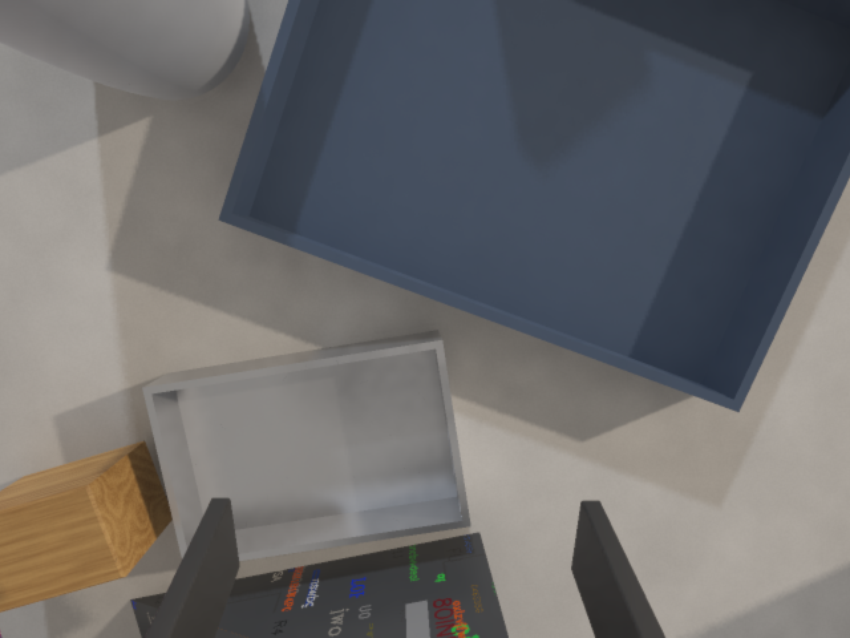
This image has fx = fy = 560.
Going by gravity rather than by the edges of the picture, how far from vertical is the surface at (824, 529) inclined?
90 deg
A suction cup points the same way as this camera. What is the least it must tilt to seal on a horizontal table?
8 deg
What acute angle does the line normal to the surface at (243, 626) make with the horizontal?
0 deg
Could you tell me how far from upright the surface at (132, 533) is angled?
0 deg
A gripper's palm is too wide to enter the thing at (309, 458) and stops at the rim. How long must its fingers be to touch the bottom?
2.0 cm
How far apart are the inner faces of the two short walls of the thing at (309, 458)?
10.4 cm
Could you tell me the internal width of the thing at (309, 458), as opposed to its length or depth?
6.6 cm
